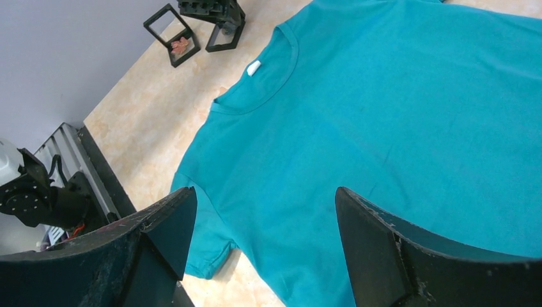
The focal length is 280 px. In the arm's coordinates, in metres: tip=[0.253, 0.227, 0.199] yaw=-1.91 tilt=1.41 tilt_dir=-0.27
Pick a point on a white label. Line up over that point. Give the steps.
White label: at (254, 68)
Where the gripper would land: (334, 253)
Offset right in the image ~ -0.094 m
Offset up in the image ~ 0.296 m
Image right, in the arm's axes = (cos(yaw), sin(yaw)) = (cos(-1.91), sin(-1.91)) = (-0.333, -0.943)
Image up, in the arm's axes = (-sin(yaw), cos(yaw)) = (0.943, -0.333)
Move = offset right * image right + offset up * image up = -0.094 * (-0.333, -0.943) + 0.296 * (0.943, -0.333) = (0.310, -0.010) m
New position = tip + move = (0.253, 0.227) + (0.310, -0.010) = (0.563, 0.217) m
Distance to move = sqrt(0.310**2 + (-0.010)**2) = 0.310 m
Already lined up (within 0.02 m)? 0.310 >= 0.02, so no
